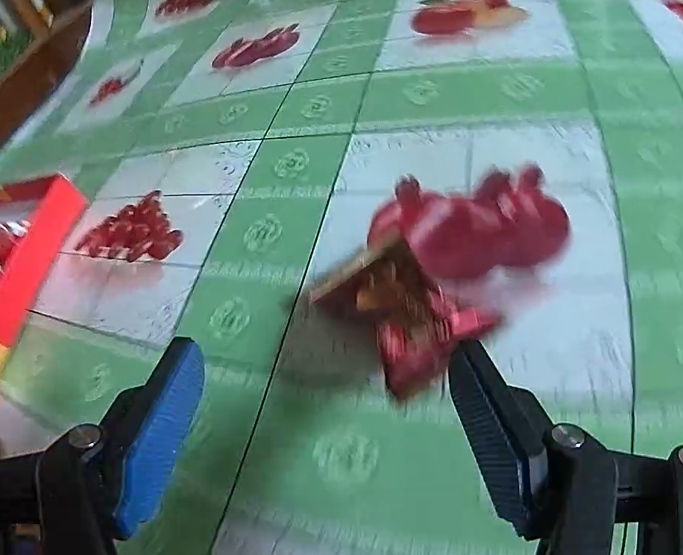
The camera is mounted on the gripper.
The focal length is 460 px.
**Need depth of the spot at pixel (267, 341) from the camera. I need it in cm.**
It's roughly 19.3 cm from the lens.

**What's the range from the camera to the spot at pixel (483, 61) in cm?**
Its depth is about 25.7 cm.

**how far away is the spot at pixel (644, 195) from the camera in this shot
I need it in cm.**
Roughly 17.0 cm from the viewpoint.

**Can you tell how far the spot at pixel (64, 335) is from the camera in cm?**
It's 23.4 cm away.

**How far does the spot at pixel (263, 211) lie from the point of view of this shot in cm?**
23.8 cm from the camera.

